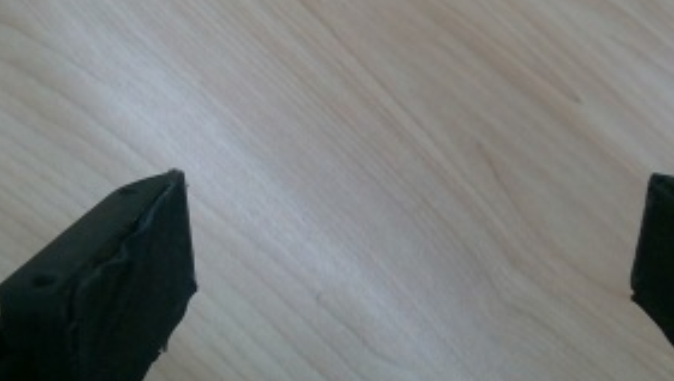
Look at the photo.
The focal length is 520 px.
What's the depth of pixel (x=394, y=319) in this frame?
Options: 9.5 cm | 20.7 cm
20.7 cm
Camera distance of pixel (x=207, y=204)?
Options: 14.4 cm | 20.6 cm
20.6 cm
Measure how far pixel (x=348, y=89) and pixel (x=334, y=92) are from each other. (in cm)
0.7 cm
